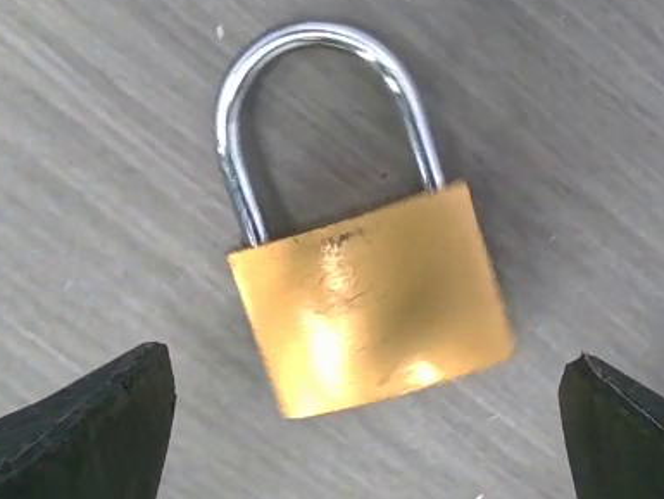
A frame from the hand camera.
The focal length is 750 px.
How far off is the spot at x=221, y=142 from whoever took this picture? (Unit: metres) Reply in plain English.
Approximately 0.206 m.

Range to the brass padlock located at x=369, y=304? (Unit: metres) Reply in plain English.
I'd say 0.193 m.

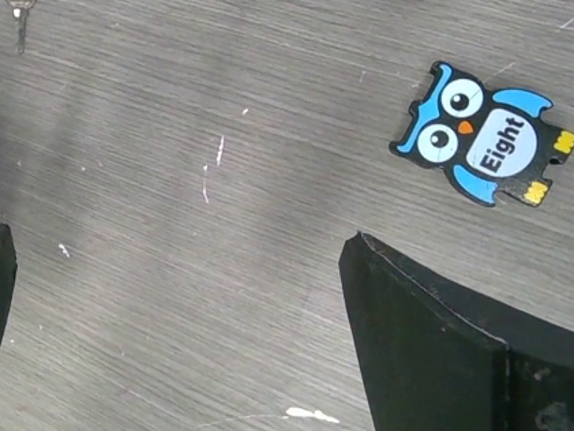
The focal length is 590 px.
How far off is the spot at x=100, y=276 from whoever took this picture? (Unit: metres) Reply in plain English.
Approximately 0.341 m.

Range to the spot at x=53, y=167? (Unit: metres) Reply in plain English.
I'd say 0.340 m.

